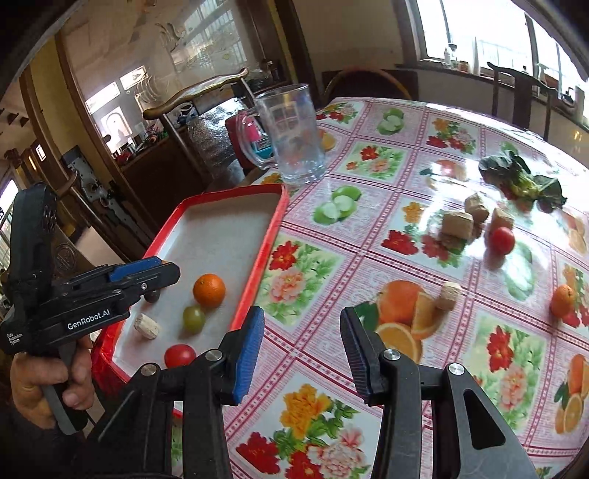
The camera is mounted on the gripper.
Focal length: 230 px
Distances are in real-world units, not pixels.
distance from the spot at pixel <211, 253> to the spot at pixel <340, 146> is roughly twenty-nine centimetres
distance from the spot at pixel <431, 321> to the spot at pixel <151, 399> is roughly twenty centimetres
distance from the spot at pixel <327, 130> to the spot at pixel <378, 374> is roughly forty-three centimetres
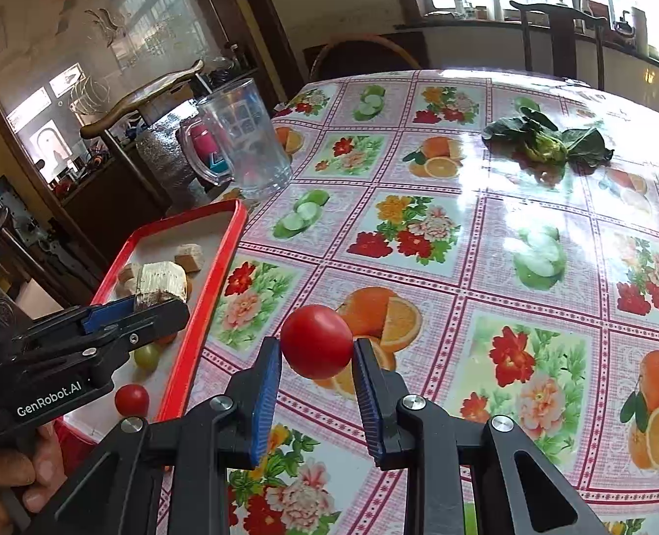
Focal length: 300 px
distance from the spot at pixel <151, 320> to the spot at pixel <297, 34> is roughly two hundred three centimetres
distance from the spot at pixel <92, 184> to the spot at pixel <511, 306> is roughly one hundred thirty centimetres
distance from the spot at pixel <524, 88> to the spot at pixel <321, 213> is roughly thirty-eight centimetres
